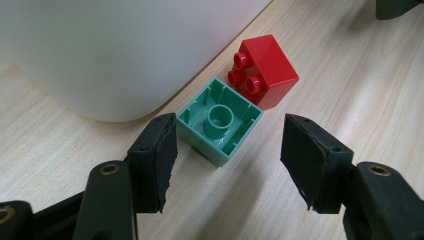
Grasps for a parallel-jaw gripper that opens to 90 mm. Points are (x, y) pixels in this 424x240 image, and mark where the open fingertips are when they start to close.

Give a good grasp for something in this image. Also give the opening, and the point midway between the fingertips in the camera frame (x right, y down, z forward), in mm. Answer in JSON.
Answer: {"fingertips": [[177, 99], [256, 159]], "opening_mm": 55, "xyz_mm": [2, 5, 120]}

